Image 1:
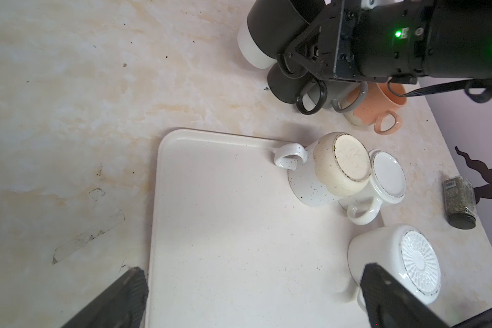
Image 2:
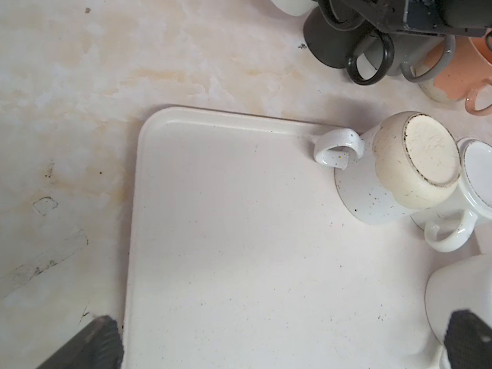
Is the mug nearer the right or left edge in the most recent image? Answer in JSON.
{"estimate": "right"}
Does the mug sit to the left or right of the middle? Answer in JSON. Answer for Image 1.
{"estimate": "right"}
